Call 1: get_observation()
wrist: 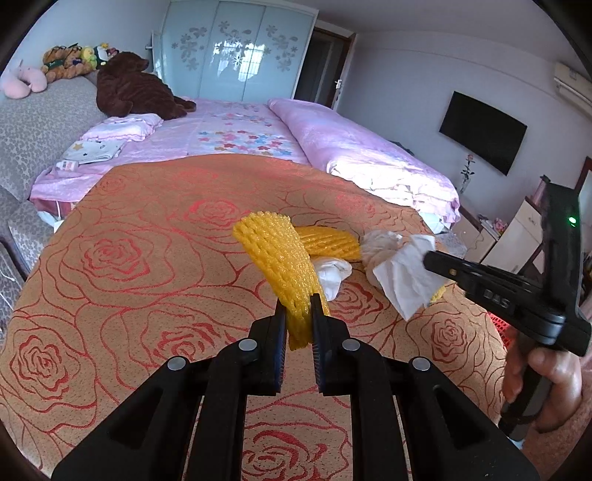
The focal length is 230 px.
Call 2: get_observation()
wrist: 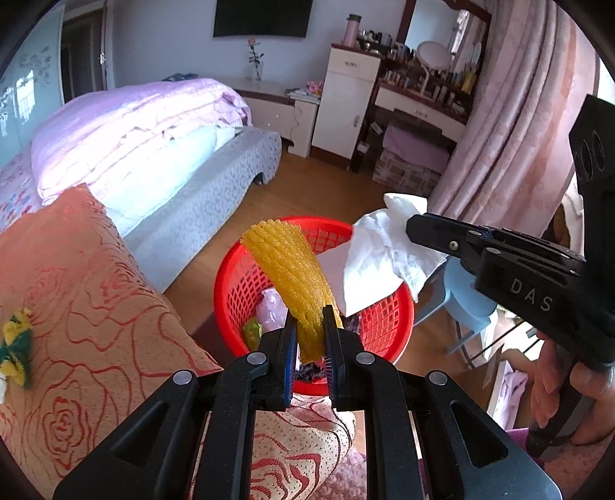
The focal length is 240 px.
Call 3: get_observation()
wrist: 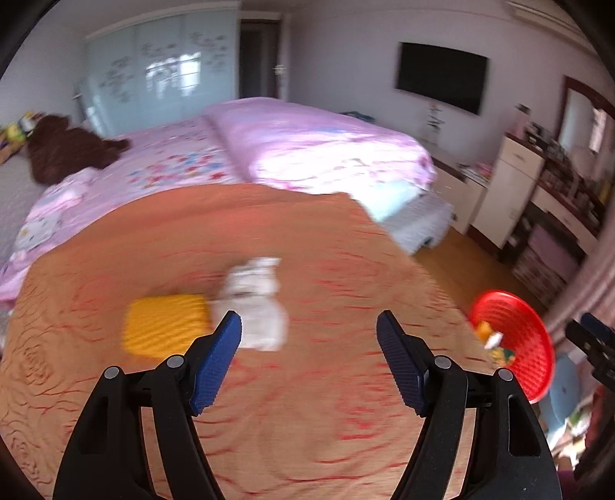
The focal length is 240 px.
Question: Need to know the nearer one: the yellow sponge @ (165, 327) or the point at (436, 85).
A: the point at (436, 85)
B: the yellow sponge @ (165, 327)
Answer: B

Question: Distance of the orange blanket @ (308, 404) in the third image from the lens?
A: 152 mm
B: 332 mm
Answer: A

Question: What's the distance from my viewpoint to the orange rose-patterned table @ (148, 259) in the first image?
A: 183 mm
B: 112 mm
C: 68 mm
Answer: A

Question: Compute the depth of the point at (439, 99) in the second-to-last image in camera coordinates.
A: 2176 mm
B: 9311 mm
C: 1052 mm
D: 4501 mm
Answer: C

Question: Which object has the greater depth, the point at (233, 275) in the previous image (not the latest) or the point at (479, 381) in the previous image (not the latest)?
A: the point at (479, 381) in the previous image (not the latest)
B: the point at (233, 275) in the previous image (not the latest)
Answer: A

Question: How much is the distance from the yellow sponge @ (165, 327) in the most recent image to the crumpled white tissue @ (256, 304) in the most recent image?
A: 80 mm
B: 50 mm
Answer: A

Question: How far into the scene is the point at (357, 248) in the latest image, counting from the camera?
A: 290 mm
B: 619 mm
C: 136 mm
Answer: A

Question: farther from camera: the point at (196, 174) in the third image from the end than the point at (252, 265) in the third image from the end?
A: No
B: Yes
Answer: B

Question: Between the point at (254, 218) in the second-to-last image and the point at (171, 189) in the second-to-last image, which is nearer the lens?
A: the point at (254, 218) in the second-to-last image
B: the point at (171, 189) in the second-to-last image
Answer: B

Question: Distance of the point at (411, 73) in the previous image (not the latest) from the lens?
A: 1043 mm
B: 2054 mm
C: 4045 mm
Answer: A

